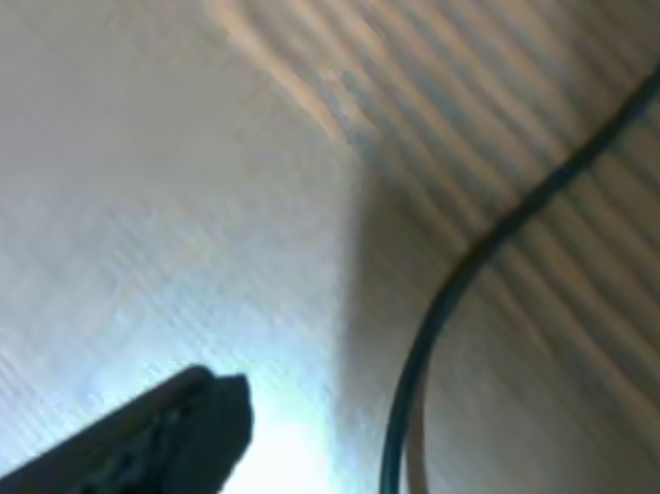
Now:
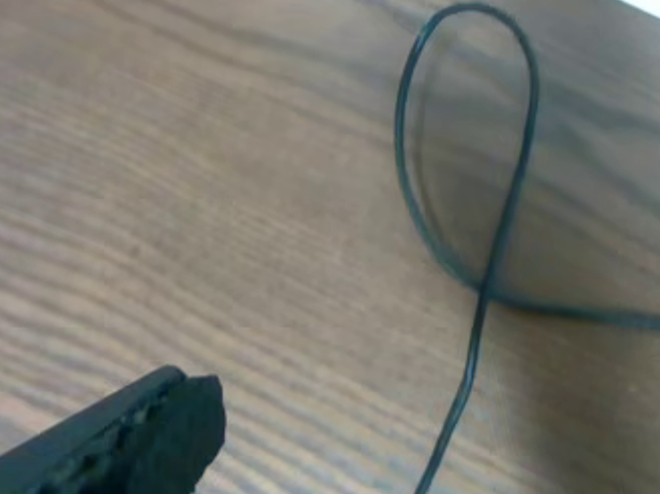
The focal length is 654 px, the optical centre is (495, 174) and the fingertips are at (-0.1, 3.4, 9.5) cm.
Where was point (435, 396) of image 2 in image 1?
[658, 22]
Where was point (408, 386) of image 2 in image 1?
out of view
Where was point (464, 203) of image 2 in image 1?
out of view
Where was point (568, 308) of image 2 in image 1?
out of view
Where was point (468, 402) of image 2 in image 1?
out of view
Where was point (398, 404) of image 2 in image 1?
[600, 8]
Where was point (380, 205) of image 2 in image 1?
out of view
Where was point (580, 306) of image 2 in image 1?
out of view
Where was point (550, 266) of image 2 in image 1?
out of view
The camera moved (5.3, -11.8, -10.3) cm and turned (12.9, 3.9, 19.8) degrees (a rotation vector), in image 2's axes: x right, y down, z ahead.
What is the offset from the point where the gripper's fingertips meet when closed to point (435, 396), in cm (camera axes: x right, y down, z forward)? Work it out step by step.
In image 1: (658, 22)
Lens distortion: small
Corrected for the turn = (658, 22) rotated by (-12.9, -3.9, -19.8) degrees = (574, 134)
Shift in y = 134 − 396 = -262 px
Pixels from centre = 134 − 174 = -40 px
Depth = (focal length × move down − pixels from centre × move ahead) / shift = (654 × (-11.8) − (-40) × (-10.3)) / (-262) = (-7717.2 − 412) / (-262) = -8129.2 / (-262) = 31.0 cm
Right of the camera = (x − centre x) × depth / focal length = (435 − 495) × 31.0 / 654 = -2.8 cm
Down from the camera = (y − centre y) × depth / focal length = (396 − 174) × 31.0 / 654 = 10.5 cm
From the fingertips = (right, down, depth) − fingertips = (-2.8, 10.5, 31.0) − (-0.1, 3.4, 9.5) = (-2.7, 7.1, 21.5) cm
Between the fingers? no
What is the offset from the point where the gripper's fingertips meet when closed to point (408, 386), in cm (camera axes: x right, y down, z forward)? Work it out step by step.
In image 1: out of view, so can't triangulate
Depth by eye ≈ 30.8 cm
Right of the camera = (x − centre x) × depth / focal length = (408 − 495) × 30.8 / 654 = -4.1 cm
Down from the camera = (y − centre y) × depth / focal length = (386 − 174) × 30.8 / 654 = 10.0 cm
From the fingertips = (right, down, depth) − fingertips = (-4.1, 10.0, 30.8) − (-0.1, 3.4, 9.5) = (-4.0, 6.6, 21.3) cm
Between the fingers? no
